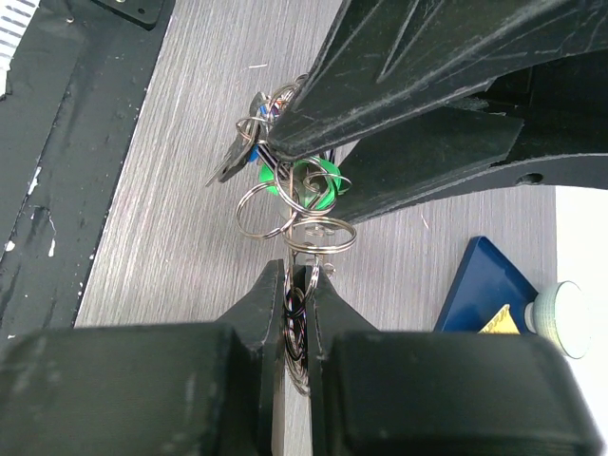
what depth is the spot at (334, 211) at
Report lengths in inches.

Approximately 5.5 in.

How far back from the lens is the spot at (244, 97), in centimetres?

Approximately 40.8 cm.

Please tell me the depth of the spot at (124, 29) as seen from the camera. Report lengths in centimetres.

Approximately 35.5 cm.

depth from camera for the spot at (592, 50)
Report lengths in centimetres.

Approximately 9.0 cm.

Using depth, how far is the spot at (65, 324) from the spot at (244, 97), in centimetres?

Approximately 27.8 cm.

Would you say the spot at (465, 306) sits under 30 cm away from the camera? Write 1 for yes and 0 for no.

0

